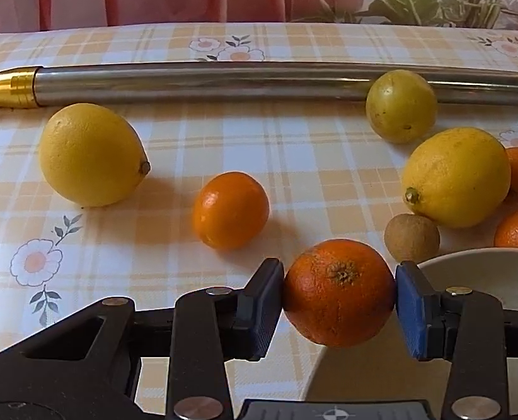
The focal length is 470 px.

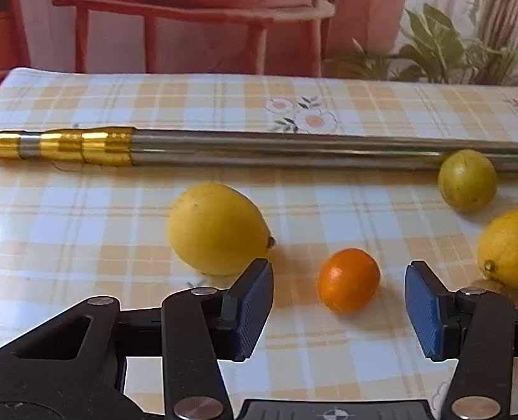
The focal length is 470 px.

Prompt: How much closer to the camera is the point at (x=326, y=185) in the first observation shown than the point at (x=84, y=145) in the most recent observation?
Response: 76 mm.

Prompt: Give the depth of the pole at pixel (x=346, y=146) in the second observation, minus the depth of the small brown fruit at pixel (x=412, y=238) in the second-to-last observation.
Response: 136 mm.

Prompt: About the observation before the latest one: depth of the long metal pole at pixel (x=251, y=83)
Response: Approximately 315 mm.

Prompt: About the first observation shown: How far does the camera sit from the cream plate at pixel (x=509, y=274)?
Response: Approximately 204 mm.

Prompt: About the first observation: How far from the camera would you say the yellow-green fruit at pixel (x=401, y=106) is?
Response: Approximately 274 mm.

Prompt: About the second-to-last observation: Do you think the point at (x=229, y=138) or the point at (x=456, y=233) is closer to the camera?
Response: The point at (x=456, y=233).

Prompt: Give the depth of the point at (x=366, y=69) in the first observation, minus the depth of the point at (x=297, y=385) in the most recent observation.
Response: 59 mm.

